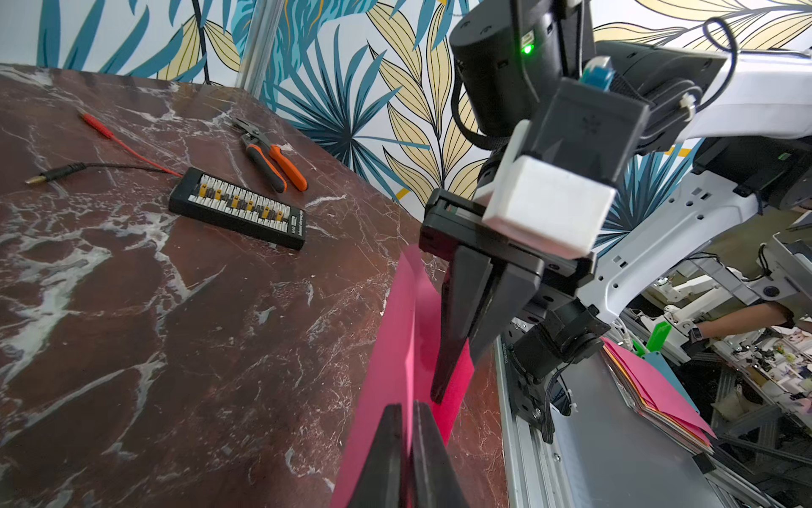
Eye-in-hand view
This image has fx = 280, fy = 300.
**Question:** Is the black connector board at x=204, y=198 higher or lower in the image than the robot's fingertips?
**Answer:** The black connector board at x=204, y=198 is higher in the image.

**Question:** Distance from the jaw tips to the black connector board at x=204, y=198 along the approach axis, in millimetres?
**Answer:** 254 mm forward.

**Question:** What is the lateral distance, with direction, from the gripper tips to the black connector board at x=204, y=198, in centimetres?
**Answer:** About 22.9 cm to the left.

